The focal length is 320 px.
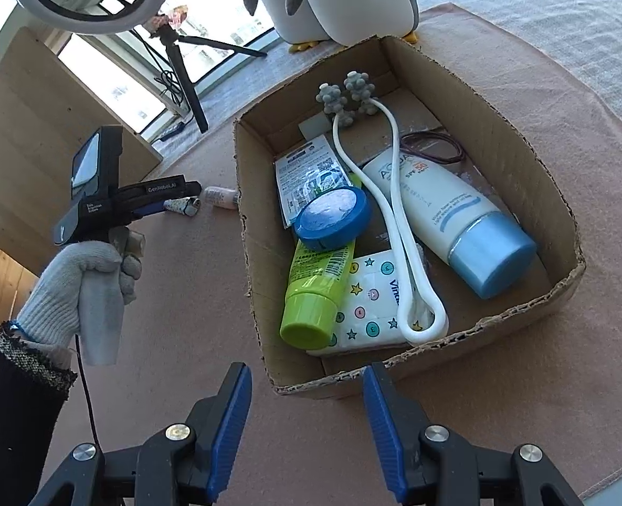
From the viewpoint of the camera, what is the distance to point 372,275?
18.0cm

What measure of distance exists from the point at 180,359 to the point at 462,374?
0.251m

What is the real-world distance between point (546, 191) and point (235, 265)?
0.844 ft

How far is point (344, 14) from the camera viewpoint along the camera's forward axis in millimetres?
300

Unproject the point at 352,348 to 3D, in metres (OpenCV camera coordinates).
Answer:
(0.023, 0.053, 0.173)

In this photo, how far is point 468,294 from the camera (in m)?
0.177

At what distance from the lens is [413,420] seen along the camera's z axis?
0.078 m

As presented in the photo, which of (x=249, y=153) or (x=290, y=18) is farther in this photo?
(x=290, y=18)

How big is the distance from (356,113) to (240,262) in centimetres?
17.9

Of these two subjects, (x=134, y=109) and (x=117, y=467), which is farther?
(x=134, y=109)

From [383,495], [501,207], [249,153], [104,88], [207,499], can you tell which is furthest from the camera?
[104,88]

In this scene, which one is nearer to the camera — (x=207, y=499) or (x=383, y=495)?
(x=207, y=499)

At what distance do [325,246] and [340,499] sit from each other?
16.1 cm

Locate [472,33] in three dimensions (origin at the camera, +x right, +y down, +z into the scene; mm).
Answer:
(191, -268, 285)

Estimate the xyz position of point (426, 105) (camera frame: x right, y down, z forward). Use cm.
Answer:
(10.3, -13.4, 25.7)

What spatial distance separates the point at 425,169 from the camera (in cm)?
19.9

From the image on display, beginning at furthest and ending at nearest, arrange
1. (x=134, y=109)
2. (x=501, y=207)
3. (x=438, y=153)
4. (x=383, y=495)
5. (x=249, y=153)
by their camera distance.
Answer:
1. (x=134, y=109)
2. (x=249, y=153)
3. (x=438, y=153)
4. (x=501, y=207)
5. (x=383, y=495)

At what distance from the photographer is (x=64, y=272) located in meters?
0.238

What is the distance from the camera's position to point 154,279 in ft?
1.208

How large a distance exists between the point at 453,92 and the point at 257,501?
12.82 inches

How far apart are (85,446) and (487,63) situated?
0.396 m

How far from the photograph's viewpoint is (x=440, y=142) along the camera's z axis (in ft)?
0.779

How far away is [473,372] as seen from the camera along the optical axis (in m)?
0.160
